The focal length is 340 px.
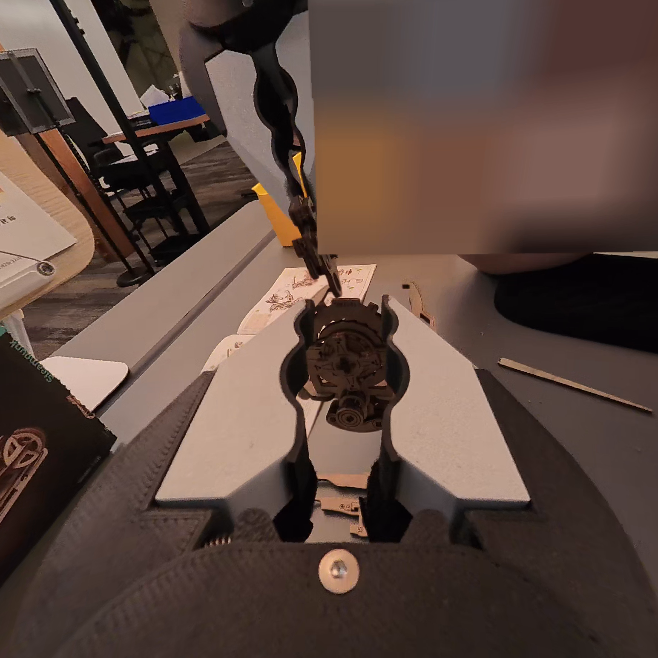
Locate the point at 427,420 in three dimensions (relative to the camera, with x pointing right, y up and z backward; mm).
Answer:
(23, -21, -78)

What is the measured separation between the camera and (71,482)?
28.6 cm

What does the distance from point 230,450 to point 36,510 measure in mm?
289

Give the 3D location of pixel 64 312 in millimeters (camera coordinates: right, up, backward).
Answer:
(-1709, 106, -2346)

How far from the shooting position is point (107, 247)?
2.788m

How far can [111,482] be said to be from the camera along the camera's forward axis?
2.73 inches

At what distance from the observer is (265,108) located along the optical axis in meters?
0.179

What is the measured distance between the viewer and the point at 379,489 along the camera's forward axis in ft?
0.747

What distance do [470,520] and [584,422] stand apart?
0.235 m

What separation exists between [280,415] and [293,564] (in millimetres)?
34

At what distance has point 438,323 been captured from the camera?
0.350m

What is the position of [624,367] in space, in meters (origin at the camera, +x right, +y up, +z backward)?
(0.235, -0.030, -0.257)

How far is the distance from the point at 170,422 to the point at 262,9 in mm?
199

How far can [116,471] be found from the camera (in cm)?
7.1

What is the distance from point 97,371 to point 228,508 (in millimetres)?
431

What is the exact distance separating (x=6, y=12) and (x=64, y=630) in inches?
231.66

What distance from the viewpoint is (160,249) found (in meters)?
2.499

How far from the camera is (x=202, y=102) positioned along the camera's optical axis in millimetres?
181
